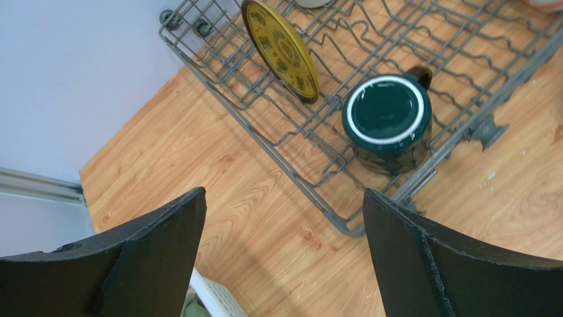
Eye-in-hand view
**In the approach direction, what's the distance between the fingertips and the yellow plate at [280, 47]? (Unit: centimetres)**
26 centimetres

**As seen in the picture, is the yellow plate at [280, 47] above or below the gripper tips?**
Above

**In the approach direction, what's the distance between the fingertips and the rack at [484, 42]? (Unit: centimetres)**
25 centimetres

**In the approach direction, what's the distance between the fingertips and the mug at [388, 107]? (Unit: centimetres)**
13 centimetres

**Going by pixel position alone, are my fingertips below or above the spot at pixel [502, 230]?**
Above

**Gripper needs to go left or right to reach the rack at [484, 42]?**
Right

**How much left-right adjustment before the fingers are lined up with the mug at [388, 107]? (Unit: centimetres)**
Right: 10 centimetres

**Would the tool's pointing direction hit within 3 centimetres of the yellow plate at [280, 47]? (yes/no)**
No

